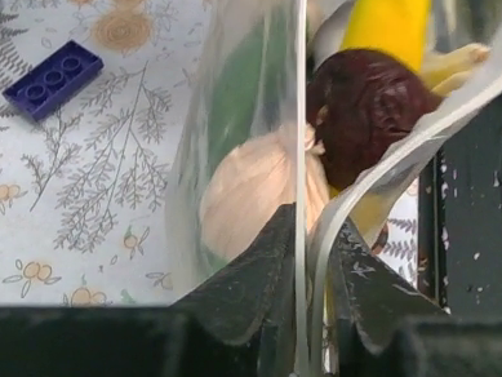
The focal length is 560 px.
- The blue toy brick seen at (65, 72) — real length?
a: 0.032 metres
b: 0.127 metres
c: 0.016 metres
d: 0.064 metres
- d: 0.064 metres
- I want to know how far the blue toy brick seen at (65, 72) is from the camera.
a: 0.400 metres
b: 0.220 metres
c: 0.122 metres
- a: 0.400 metres
